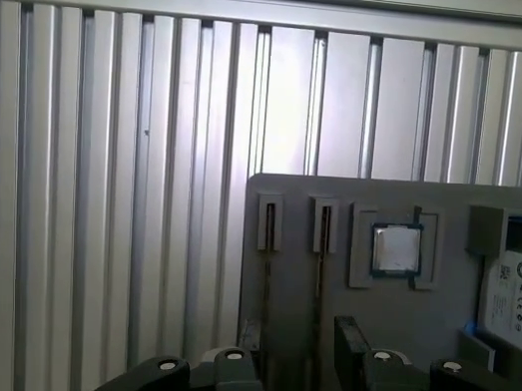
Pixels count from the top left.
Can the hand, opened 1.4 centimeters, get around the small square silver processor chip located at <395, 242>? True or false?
false
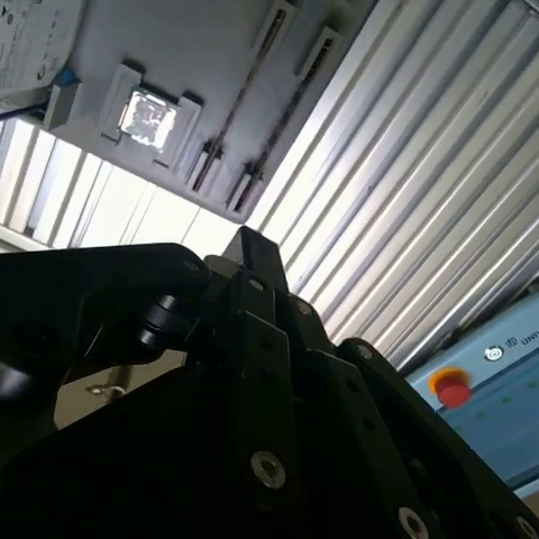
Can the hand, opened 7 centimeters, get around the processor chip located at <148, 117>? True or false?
true
